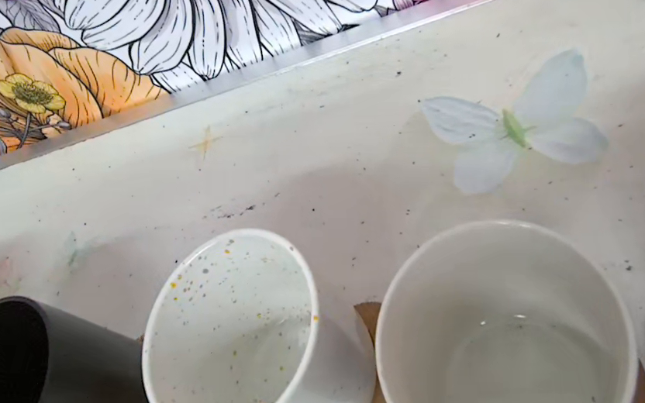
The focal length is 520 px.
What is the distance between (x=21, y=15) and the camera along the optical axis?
1.521 feet

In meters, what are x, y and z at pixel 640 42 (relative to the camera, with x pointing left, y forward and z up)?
(-0.197, 0.325, 0.092)

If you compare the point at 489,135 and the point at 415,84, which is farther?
the point at 415,84

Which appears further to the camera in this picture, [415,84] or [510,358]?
[415,84]

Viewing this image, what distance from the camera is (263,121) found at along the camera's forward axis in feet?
1.430

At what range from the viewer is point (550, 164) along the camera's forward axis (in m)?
0.312

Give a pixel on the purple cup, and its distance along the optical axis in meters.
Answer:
(508, 346), 0.260 meters

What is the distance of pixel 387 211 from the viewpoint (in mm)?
345

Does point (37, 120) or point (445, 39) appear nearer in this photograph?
point (445, 39)

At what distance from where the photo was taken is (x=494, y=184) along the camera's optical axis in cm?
32.2

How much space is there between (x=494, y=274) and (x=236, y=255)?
125 millimetres

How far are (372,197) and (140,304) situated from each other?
0.193m

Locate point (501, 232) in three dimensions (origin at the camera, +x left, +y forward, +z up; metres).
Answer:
(-0.070, 0.208, -0.012)

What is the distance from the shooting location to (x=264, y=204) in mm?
392

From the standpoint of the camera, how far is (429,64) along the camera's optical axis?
388 millimetres

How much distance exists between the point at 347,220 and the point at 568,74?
0.548 feet

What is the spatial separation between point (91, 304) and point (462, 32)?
1.153 feet

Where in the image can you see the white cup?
(244, 336)

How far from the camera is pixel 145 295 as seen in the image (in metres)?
0.400
